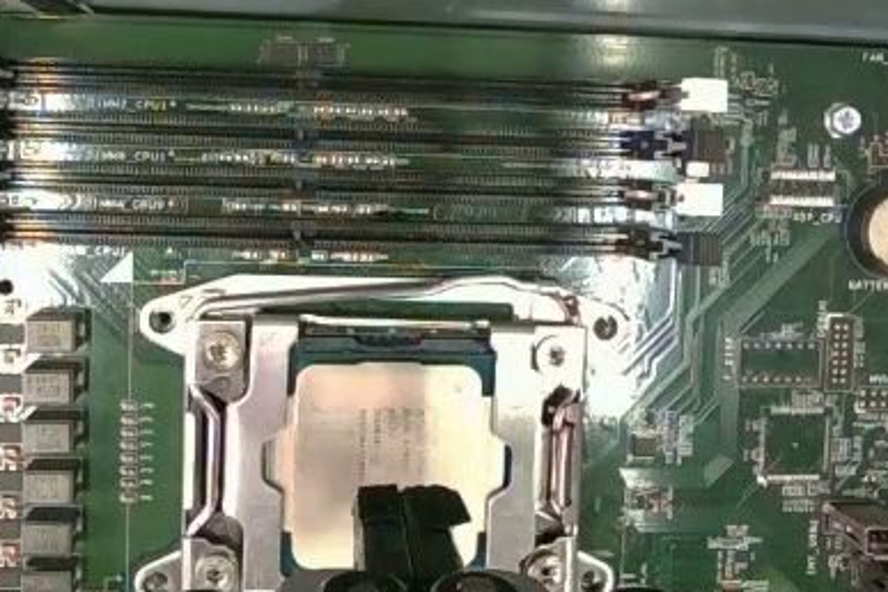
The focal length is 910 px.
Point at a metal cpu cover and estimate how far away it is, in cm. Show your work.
Pixel: (450, 384)
Endpoints: (183, 437), (578, 442)
Size in pixels = sqrt((578 - 183)^2 + (442 - 437)^2) = 395 px
Actual size ≈ 8.2 cm
Distance from the camera = focal length * actual size / size in pixels = 910 * 8.2 / 395 = 18.9 cm
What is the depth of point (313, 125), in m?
0.188
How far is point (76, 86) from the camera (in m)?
0.184
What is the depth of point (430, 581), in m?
0.123
